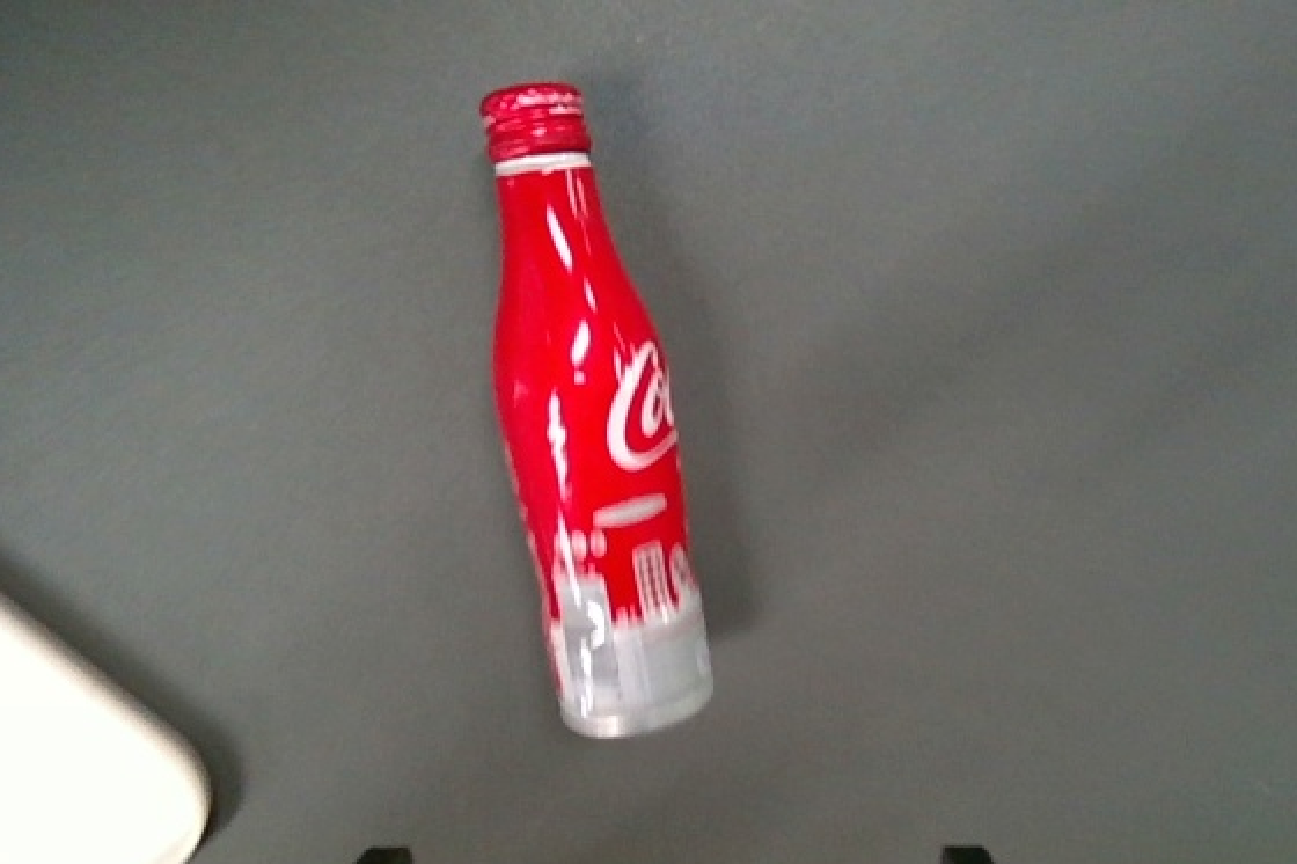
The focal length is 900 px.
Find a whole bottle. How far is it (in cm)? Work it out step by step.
Position in the image: (596, 429)
Edge pixels: (526, 83), (644, 733)
Span in the image = √((644 - 526)² + (733 - 83)²) = 661 px
Physical span ≈ 17.8 cm
Distance from the camera = focal length · physical span / span in the image = 900 · 17.8 / 661 = 24.2 cm
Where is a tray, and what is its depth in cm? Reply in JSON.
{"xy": [63, 821], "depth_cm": 30.7}
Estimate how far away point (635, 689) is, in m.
0.26
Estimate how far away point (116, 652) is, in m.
0.30
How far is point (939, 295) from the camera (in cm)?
29.4
